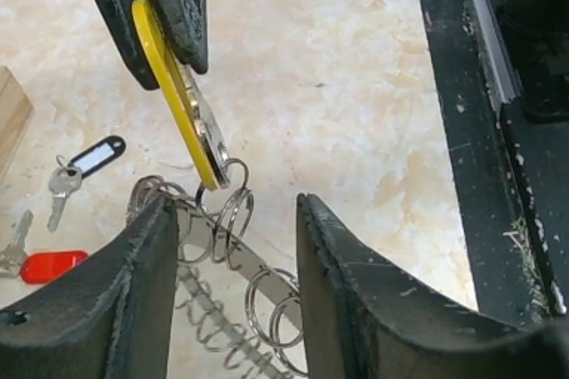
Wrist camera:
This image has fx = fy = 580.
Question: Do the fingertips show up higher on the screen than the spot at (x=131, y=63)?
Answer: no

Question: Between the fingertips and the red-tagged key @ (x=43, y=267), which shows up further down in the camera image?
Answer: the red-tagged key @ (x=43, y=267)

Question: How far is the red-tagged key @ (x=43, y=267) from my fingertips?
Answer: 27.6 centimetres

